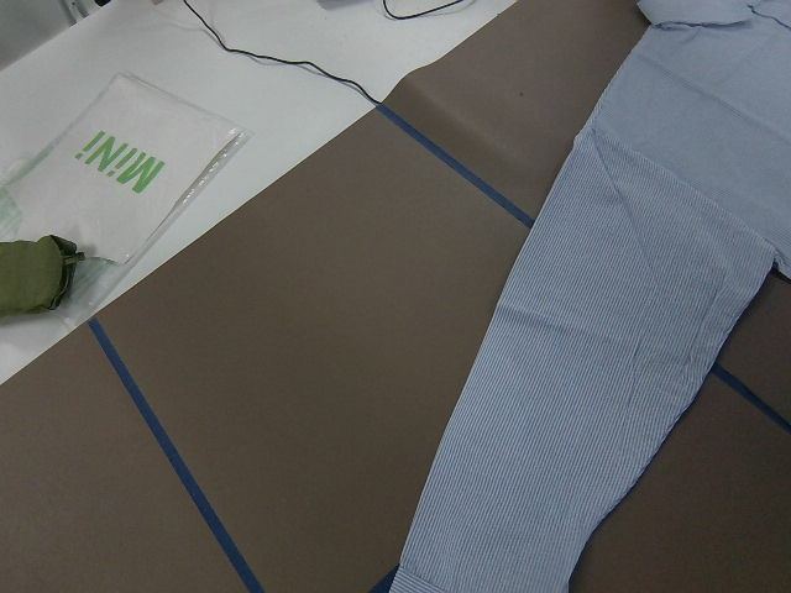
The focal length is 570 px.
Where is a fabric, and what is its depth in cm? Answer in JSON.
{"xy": [660, 231], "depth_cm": 54.4}
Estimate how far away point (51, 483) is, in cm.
52.5
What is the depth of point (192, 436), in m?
0.525
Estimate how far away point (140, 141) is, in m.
0.872
